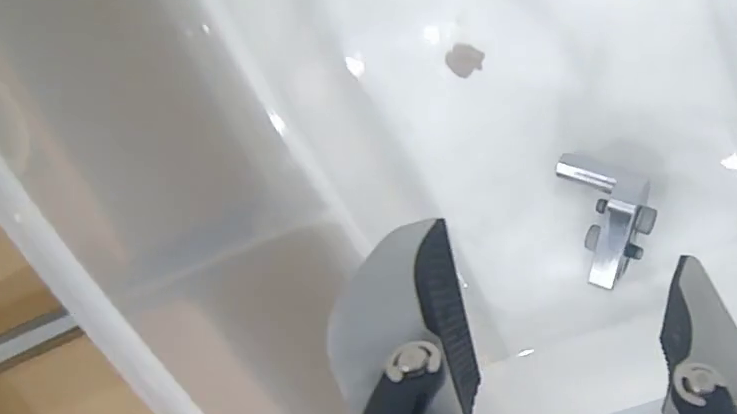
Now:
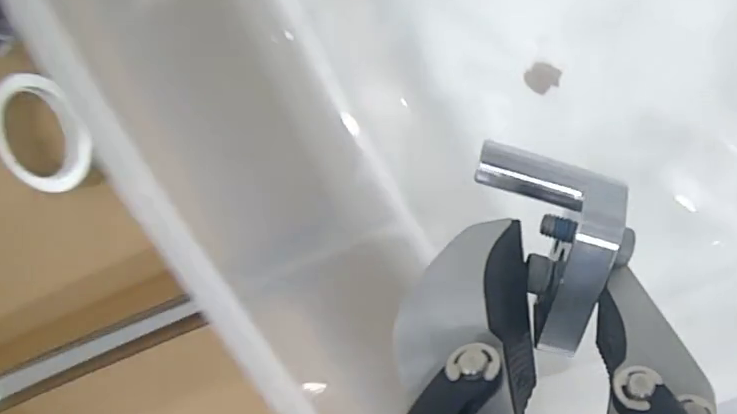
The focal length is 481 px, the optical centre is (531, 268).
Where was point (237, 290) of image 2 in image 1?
[122, 293]
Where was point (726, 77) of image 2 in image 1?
[659, 59]
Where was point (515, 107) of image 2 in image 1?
[437, 91]
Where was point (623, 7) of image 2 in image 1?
out of view
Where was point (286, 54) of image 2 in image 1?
[201, 42]
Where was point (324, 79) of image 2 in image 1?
[245, 65]
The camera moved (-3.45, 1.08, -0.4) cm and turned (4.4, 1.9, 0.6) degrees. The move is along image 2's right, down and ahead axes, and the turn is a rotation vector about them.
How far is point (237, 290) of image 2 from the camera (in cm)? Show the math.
Same point in image 1: (122, 293)
Lens distortion: too large to triangulate
Estimated depth ≈ 11.6 cm
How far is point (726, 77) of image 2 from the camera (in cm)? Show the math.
Same point in image 1: (659, 59)
Lens distortion: small
Corrected for the turn = (659, 59) rotated by (-4.4, -1.9, -0.6) degrees = (637, 102)
Parallax in x = 637 - 726 = -89 px
Pixels from centre = 637 - 531 = 106 px
Depth = (focal length * move right - pixels from centre * move ahead) / parallax = (481 * (-3.45) - 106 * (-0.4)) / (-89) = (-1659.45 - (-42.4)) / (-89) = -1617.05 / (-89) = 18.2 cm
